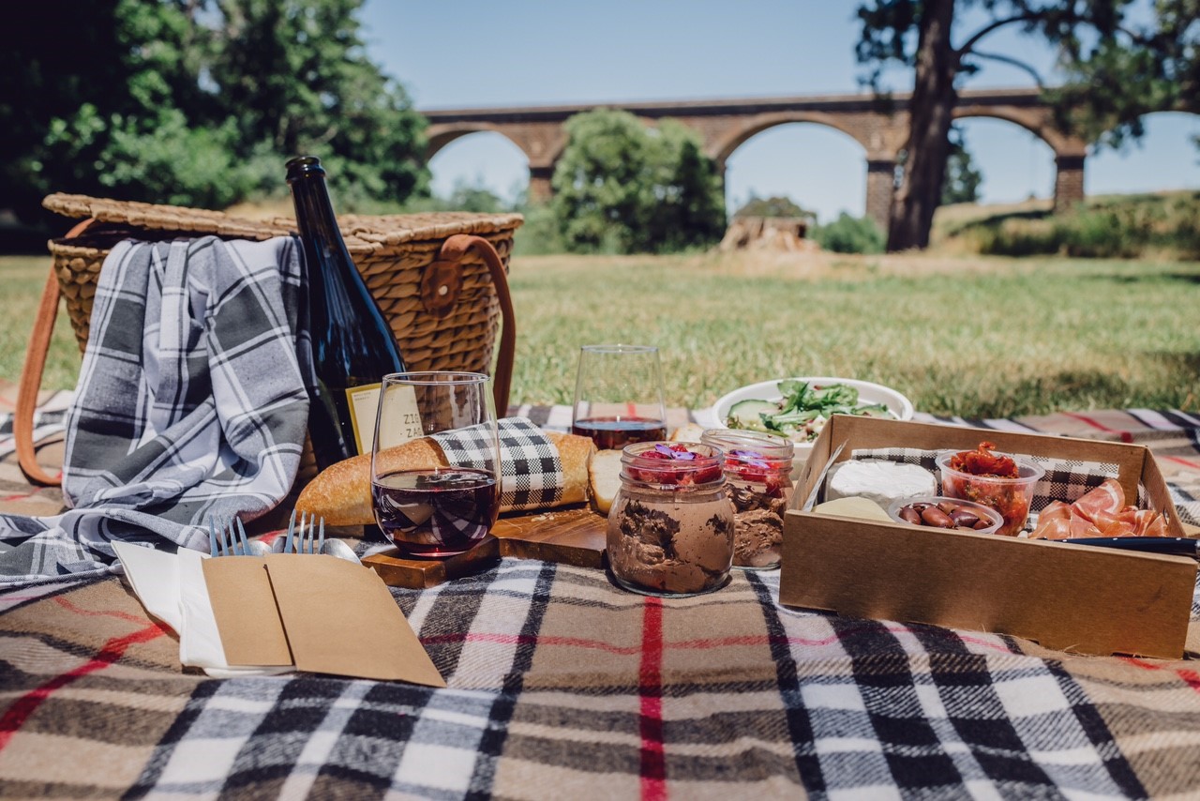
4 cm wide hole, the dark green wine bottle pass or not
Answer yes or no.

no

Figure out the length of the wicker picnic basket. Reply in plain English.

Based on the photo, the length of the wicker picnic basket is estimated at 42.4 cm.

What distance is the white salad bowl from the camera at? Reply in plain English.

The white salad bowl appears at a camera distance of 121.2 cm.

